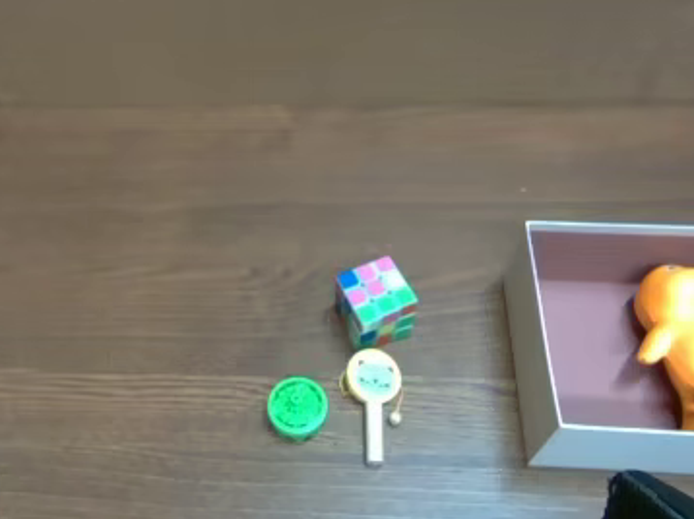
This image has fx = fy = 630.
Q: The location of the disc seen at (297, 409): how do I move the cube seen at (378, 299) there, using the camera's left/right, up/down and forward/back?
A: Left: 72 mm, then down: 94 mm, then back: 19 mm
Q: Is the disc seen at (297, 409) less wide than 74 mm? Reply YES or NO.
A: YES
